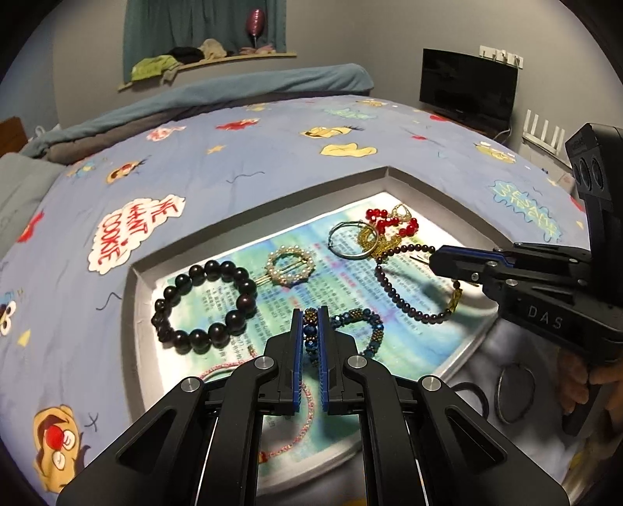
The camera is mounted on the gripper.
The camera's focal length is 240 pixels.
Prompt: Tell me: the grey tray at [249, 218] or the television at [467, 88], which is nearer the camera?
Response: The grey tray

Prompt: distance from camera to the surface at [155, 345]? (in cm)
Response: 14.5 cm

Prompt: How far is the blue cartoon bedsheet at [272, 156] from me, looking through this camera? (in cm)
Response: 38.6 cm

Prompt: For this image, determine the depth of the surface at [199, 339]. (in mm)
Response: 143 mm

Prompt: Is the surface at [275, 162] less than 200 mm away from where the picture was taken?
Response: No

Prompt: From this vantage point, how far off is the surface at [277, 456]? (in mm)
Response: 94 mm

